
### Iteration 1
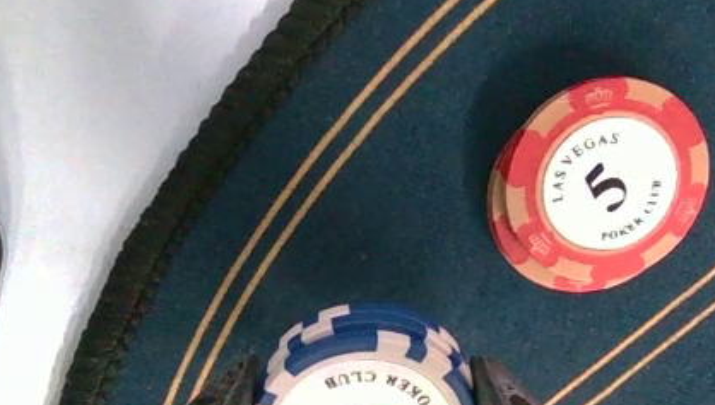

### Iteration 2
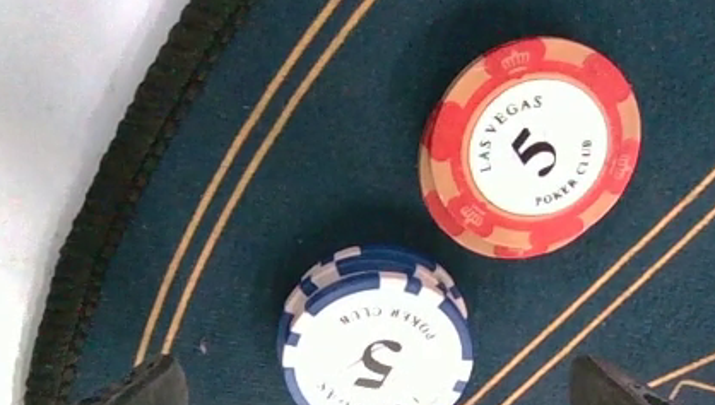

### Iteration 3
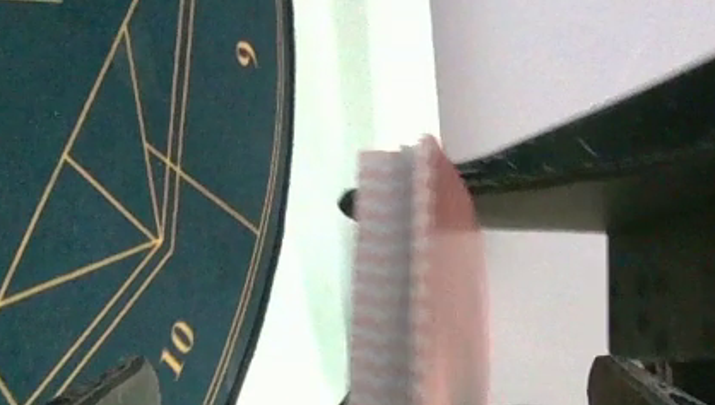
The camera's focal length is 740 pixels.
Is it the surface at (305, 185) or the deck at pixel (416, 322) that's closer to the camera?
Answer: deck at pixel (416, 322)
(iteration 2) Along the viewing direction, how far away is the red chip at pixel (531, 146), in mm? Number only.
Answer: 138
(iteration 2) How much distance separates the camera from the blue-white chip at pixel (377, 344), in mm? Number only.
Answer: 150
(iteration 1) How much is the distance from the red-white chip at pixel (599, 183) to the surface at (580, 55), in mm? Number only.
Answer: 25
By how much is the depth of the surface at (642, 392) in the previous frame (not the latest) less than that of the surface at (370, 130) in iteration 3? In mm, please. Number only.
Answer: 433
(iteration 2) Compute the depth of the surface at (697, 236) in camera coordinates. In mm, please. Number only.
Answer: 156
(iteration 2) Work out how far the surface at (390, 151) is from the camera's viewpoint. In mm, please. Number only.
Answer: 146
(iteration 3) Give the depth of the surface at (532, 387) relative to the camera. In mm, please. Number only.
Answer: 833
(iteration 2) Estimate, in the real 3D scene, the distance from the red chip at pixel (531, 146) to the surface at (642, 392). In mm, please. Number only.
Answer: 49
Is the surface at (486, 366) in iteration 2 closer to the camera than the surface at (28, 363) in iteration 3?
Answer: Yes
